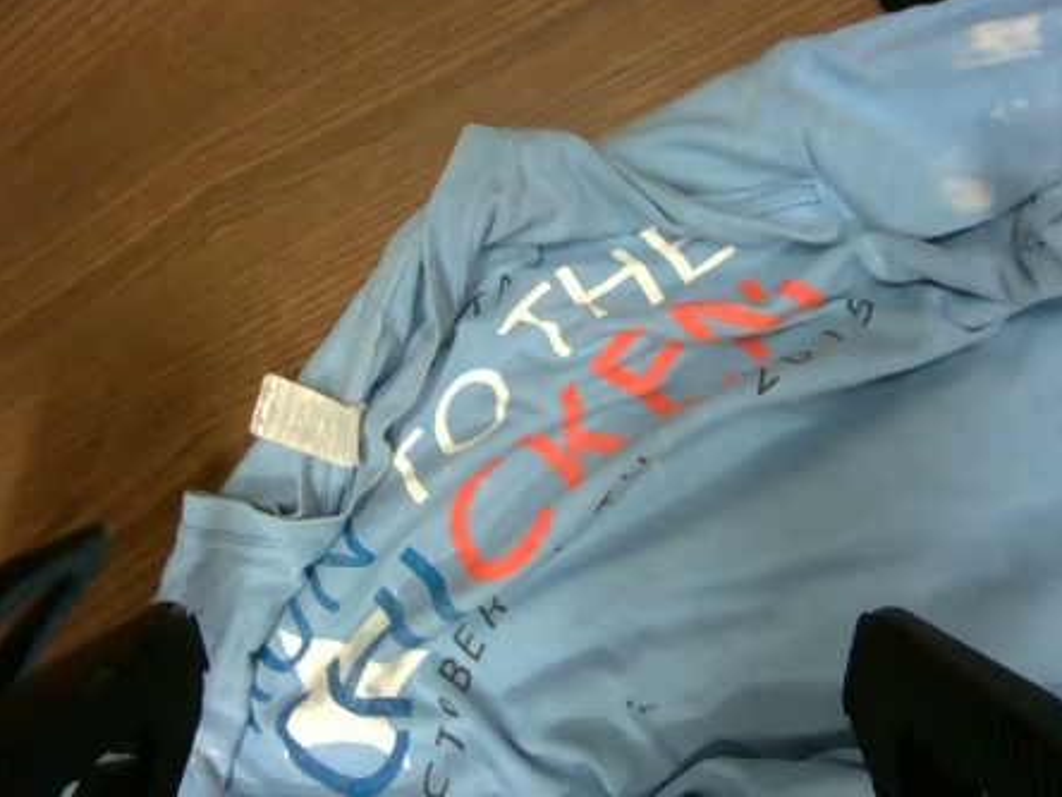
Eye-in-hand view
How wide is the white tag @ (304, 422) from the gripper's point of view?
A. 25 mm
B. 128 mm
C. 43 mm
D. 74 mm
A
